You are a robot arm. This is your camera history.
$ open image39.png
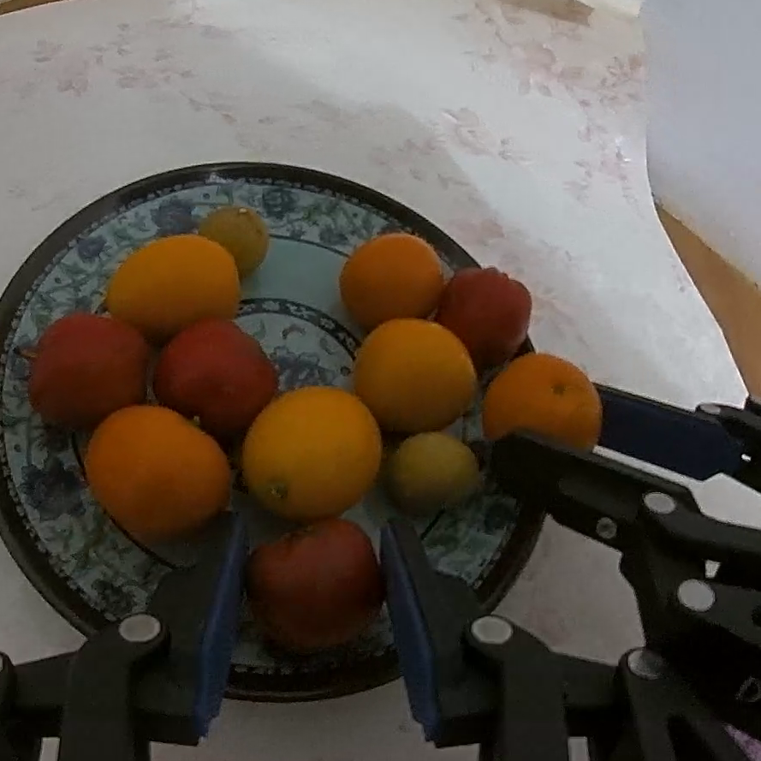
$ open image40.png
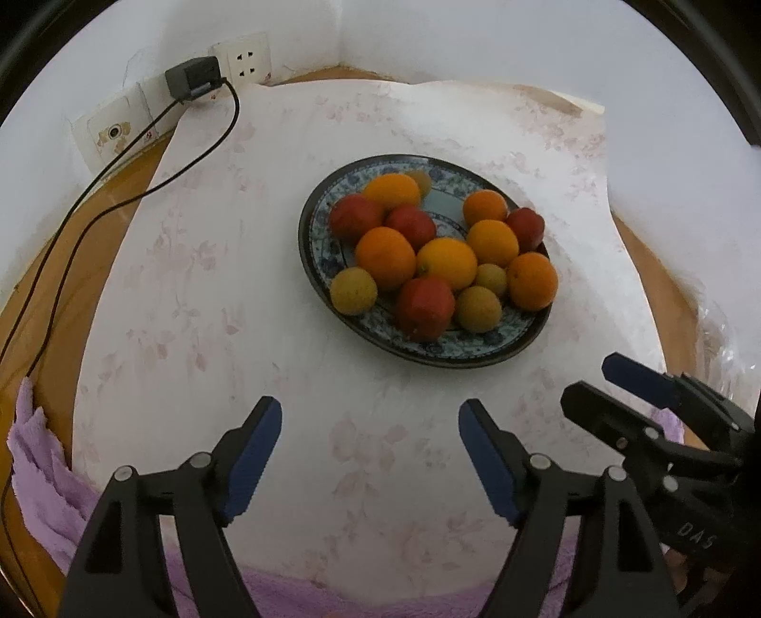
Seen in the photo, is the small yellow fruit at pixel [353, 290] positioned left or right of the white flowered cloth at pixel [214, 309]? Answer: right
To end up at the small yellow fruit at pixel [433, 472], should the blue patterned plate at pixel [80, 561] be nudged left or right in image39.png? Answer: right
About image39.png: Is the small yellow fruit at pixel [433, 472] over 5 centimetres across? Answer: no
